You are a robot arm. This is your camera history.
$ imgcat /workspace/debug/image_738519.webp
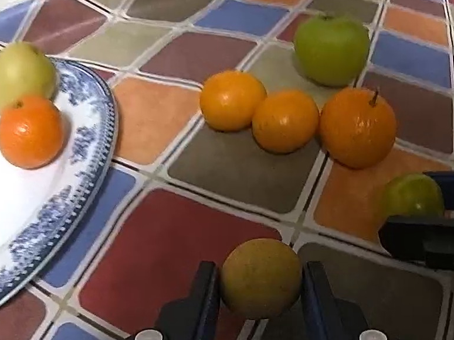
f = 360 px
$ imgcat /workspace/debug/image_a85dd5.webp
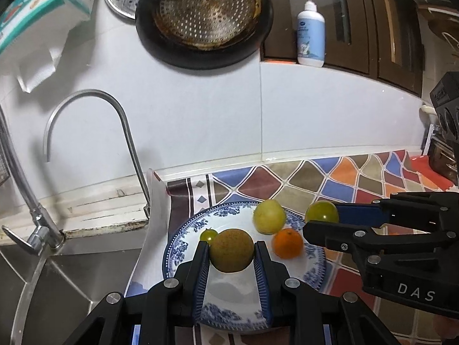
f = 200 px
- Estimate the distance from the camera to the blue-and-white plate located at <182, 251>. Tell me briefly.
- 10.4 inches.
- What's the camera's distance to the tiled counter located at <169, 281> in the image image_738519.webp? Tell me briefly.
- 5.6 inches or so.
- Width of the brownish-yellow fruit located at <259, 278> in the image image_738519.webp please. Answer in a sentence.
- I'd put it at 1.0 inches.
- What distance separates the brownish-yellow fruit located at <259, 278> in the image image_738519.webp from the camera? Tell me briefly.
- Maybe 4.4 inches.
